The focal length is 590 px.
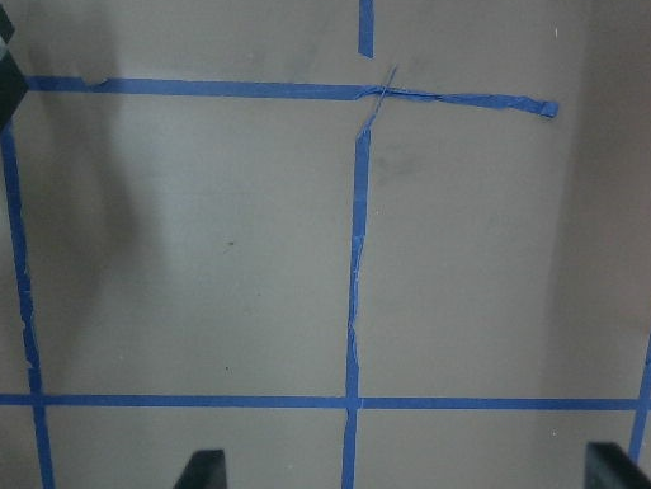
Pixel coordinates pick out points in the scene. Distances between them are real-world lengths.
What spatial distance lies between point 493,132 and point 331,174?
116mm

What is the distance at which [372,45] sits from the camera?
0.390m

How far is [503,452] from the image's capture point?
1.550 ft

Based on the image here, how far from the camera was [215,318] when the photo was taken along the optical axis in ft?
1.456

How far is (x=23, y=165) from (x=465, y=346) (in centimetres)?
34.3

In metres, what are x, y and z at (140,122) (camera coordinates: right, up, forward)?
(-0.125, 0.083, 0.407)

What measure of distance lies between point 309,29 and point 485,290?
22.3 centimetres

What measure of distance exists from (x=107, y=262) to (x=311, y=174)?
161mm

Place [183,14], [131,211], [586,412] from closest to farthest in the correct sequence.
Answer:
[183,14] → [131,211] → [586,412]

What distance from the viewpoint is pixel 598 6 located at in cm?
38.1

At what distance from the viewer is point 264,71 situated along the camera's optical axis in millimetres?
396

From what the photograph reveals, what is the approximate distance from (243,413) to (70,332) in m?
0.143

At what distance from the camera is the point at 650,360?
45.0 cm

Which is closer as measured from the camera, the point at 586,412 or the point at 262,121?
the point at 262,121

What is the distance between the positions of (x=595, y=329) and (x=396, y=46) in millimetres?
260

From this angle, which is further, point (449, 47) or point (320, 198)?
point (320, 198)

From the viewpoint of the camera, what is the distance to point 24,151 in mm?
413

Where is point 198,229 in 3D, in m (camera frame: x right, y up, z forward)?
(-0.090, 0.011, 0.426)

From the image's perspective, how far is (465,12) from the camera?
1.259 feet

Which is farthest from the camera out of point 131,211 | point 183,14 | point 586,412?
point 586,412

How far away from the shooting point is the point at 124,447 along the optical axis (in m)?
0.474

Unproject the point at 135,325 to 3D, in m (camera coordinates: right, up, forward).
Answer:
(-0.141, -0.060, 0.446)

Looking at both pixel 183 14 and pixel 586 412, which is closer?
pixel 183 14
